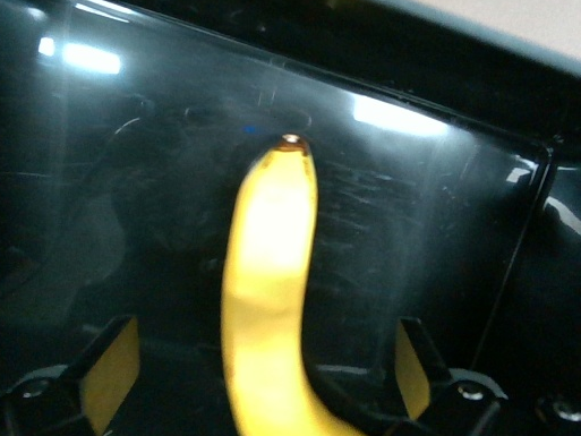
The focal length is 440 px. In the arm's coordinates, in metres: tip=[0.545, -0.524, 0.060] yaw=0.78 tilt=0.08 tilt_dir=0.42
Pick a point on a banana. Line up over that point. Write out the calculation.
Banana: pixel (276, 408)
Going straight down, the gripper lands at: (266, 311)
Offset right in the picture: about 0.003 m
Offset up in the picture: about -0.045 m
Picture right, in the arm's axes = (cos(yaw), sin(yaw)) = (cos(0.78), sin(0.78)) = (0.711, 0.703)
Picture up, in the arm's axes = (-sin(yaw), cos(yaw)) = (-0.703, 0.711)
Move = offset right * picture right + offset up * picture up = 0.003 * (0.711, 0.703) + (-0.045) * (-0.703, 0.711) = (0.034, -0.030) m
Goal = tip + move = (0.545, -0.524) + (0.034, -0.030) = (0.579, -0.554) m
Distance to move = sqrt(0.034^2 + (-0.030)^2) = 0.045 m
Lined up before moving (within 0.02 m)? 0.045 >= 0.02, so no
